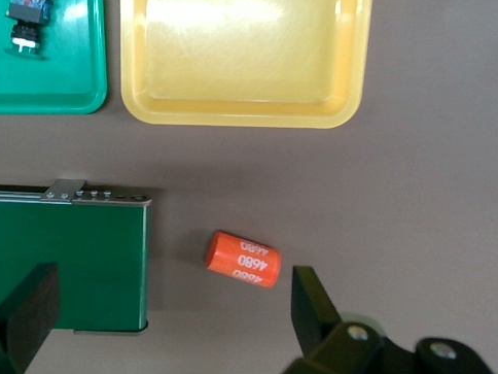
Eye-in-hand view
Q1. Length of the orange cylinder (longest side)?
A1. 8.7 cm.

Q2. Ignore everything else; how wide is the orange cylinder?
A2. 4.5 cm.

